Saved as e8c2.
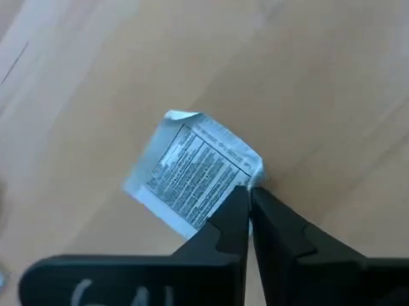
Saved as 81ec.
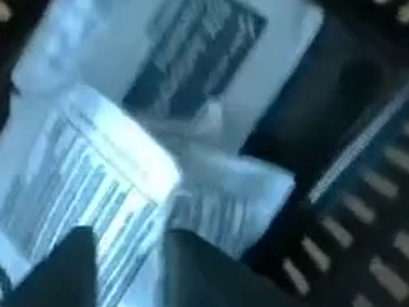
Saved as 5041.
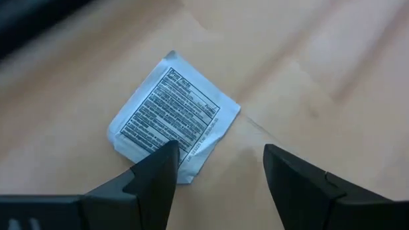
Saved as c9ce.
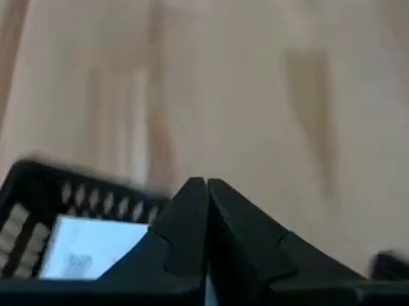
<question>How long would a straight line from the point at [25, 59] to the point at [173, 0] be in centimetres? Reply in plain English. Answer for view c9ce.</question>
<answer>Roughly 11.7 centimeters.</answer>
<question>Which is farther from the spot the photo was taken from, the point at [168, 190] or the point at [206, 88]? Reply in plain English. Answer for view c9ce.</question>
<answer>The point at [206, 88], it's more distant.</answer>
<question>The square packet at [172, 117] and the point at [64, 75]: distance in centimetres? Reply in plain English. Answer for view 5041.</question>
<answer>About 5.4 centimeters apart.</answer>
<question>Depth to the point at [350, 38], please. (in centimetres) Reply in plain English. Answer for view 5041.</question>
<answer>13.1 centimeters or so.</answer>
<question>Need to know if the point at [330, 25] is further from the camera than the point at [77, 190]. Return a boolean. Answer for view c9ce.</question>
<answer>True</answer>
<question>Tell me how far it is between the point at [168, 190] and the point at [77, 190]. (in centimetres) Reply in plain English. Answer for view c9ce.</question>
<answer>It comes to 6.5 centimeters.</answer>
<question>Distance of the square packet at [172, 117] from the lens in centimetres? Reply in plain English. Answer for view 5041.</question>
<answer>Close to 10.4 centimeters.</answer>
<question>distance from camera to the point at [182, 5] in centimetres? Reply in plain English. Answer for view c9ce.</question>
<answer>Around 29.5 centimeters.</answer>
